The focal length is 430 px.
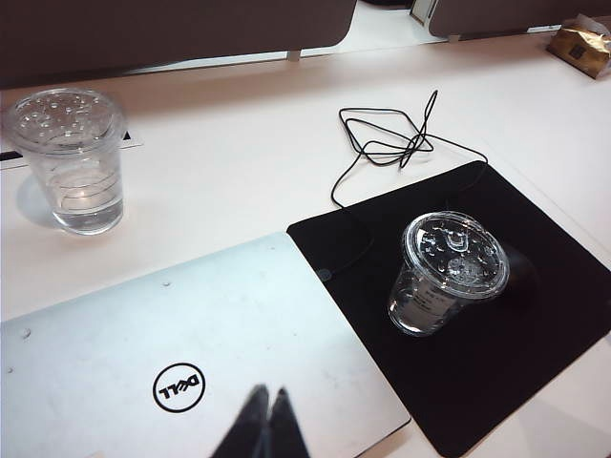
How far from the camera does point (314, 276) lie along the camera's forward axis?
0.45 m

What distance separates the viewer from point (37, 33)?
0.53 metres

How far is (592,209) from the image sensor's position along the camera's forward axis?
2.150 ft

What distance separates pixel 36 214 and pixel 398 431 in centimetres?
42.0

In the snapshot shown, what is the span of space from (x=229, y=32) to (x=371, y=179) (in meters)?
0.32

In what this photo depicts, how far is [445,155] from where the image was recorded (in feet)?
2.21

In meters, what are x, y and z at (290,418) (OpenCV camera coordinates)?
(-0.019, 0.153, 0.354)

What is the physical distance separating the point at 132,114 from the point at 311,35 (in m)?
0.34

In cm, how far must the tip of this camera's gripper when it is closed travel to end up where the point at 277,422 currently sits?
28.3

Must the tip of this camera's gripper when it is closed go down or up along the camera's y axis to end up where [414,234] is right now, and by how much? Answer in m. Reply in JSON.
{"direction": "up", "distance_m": 0.034}

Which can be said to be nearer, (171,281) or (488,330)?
(171,281)

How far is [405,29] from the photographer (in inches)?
37.63

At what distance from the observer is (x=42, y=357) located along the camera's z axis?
1.138 feet

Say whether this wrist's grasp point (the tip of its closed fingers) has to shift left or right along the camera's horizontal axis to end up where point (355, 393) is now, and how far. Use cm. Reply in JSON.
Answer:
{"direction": "right", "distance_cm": 4.6}

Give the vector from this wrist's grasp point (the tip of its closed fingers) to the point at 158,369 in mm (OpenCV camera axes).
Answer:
(-118, 77, 264)

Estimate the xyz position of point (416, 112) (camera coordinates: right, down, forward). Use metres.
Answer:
(0.176, -0.202, 0.740)

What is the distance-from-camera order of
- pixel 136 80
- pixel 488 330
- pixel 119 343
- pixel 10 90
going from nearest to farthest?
pixel 119 343 < pixel 488 330 < pixel 10 90 < pixel 136 80

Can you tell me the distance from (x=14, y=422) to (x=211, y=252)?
0.22 metres

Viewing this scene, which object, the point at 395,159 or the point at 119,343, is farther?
the point at 395,159

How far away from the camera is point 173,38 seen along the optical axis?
0.62 metres

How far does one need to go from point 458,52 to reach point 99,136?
2.622 ft

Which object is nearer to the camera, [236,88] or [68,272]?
[68,272]

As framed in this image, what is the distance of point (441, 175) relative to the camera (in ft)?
2.08

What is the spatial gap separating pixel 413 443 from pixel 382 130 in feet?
1.51

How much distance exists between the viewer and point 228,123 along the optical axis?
620 millimetres

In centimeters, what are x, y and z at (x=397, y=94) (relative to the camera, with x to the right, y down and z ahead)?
(14.8, -23.9, 76.7)

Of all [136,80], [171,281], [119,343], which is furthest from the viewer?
[136,80]
